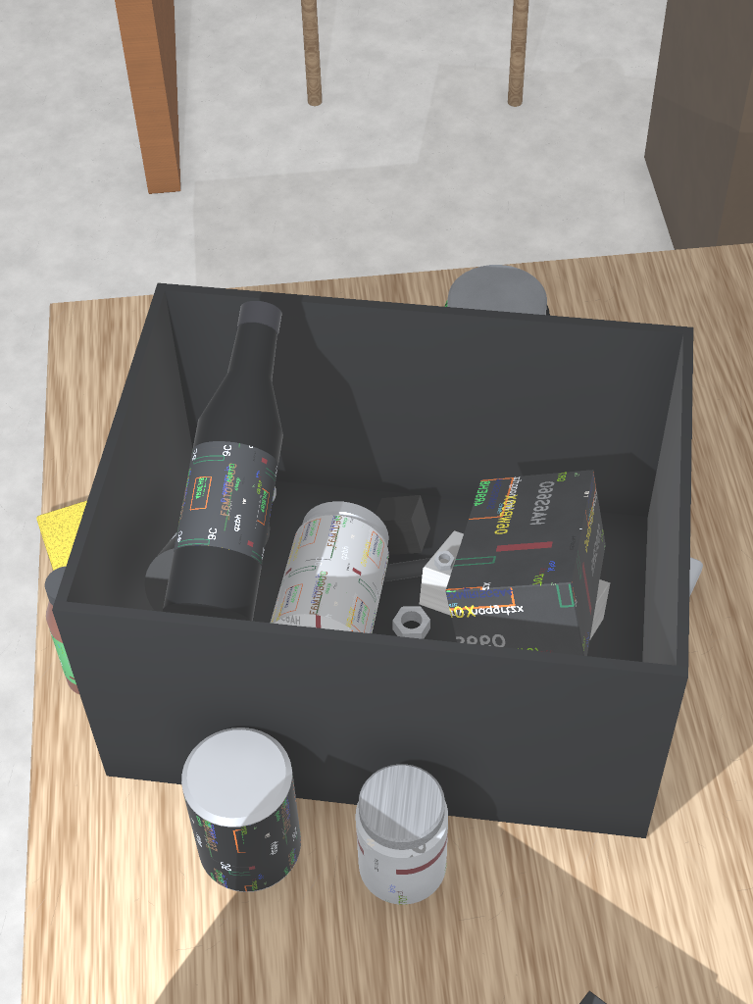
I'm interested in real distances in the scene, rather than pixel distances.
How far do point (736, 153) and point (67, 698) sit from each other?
1.472m

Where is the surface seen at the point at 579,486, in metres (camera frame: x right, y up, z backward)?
(0.150, 0.011, -1.136)

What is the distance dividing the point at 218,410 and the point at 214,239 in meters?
1.707

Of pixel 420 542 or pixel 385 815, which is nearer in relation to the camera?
pixel 385 815

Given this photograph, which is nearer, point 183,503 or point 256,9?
point 183,503

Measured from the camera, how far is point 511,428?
122.6cm

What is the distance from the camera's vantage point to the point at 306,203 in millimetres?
2756

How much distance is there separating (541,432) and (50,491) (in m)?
0.425

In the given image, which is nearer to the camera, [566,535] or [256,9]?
[566,535]

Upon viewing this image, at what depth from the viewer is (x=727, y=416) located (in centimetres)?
136.0

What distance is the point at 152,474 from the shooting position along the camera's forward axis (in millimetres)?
1173

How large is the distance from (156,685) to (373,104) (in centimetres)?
209.0

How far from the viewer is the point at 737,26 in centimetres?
219.1

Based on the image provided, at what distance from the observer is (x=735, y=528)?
1283 millimetres

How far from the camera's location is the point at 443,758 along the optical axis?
1.060 meters

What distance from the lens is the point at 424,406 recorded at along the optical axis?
1.220 meters

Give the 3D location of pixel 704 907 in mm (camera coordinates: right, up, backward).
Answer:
(230, -284, -1079)
